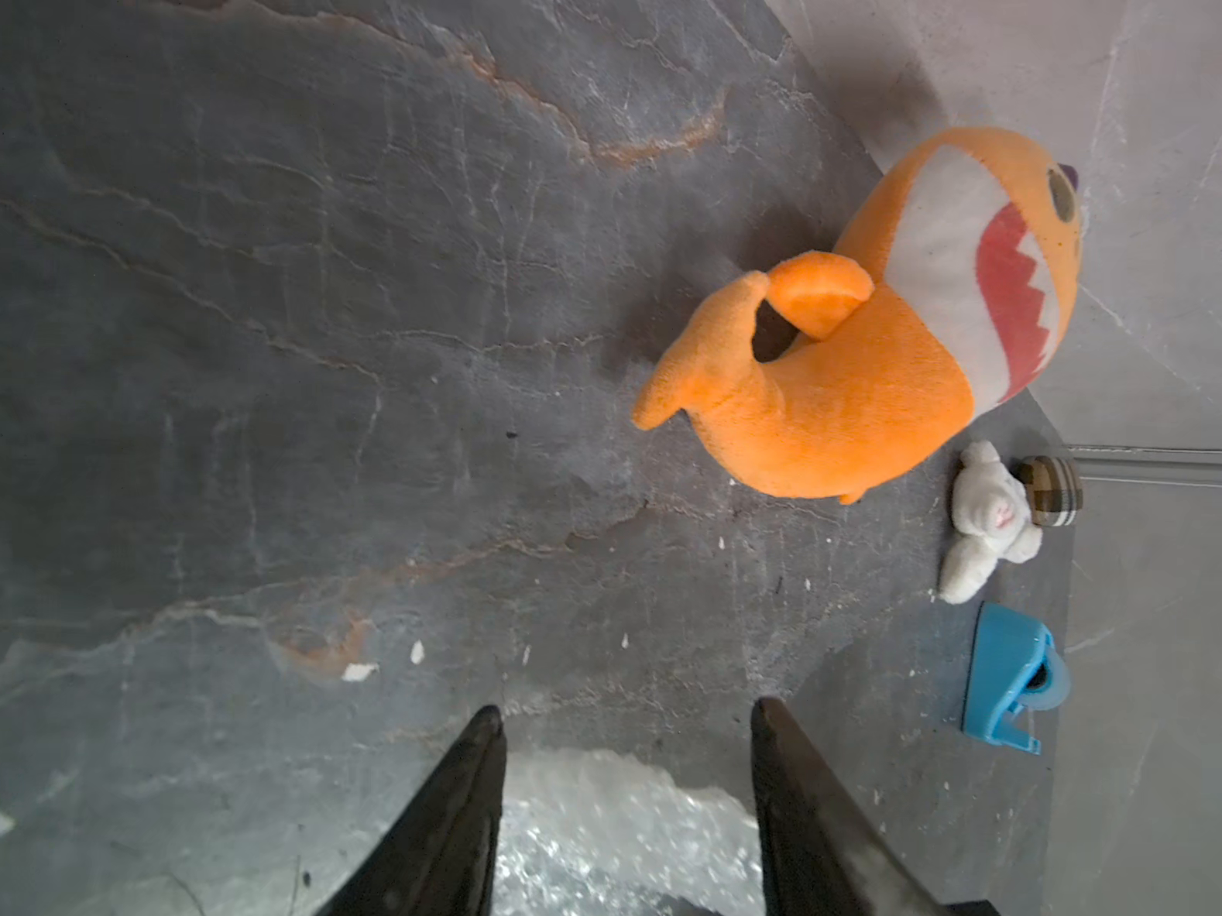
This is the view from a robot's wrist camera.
> From the middle of the image, which direction, right or left, should a sideways sweep go so that it meets the orange shark plush on its way to the border?
right
> If this photo were cut into a left photo and a right photo, which one, left or right, would the orange shark plush mostly be missing from?
left
